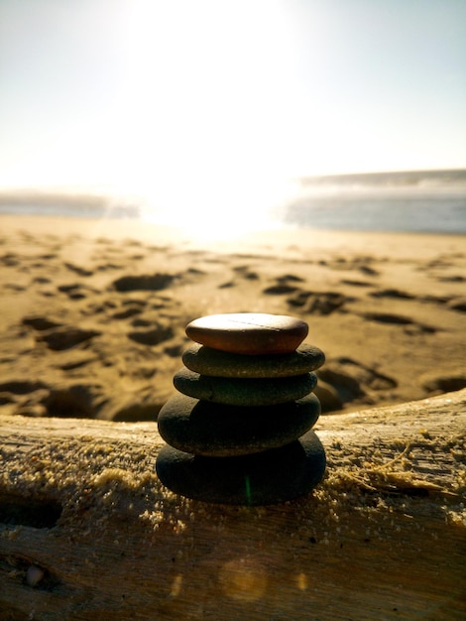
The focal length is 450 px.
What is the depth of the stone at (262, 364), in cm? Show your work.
Endpoints: (182, 361), (325, 361)
Actual span ≈ 6.3 cm
Span in the image = 325 − 182 = 143 px
Depth = focal length × actual span ÷ span in the image = 450 × 6.3 ÷ 143 = 19.8 cm
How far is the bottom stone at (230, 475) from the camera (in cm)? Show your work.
Endpoints: (158, 479), (326, 463)
Actual span ≈ 7.2 cm
Span in the image = √((326 − 158)² + (479 − 463)²) = 169 px
Depth = focal length × actual span ÷ span in the image = 450 × 7.2 ÷ 169 = 19.2 cm
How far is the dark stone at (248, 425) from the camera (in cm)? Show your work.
Endpoints: (157, 422), (316, 421)
Actual span ≈ 6.8 cm
Span in the image = √((316 − 157)² + (422 − 421)²) = 159 px
Depth = focal length × actual span ÷ span in the image = 450 × 6.8 ÷ 159 = 19.2 cm
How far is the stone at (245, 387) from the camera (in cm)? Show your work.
Endpoints: (173, 383), (315, 388)
Actual span ≈ 6.2 cm
Span in the image = √((315 − 173)² + (388 − 383)²) = 142 px
Depth = focal length × actual span ÷ span in the image = 450 × 6.2 ÷ 142 = 19.6 cm
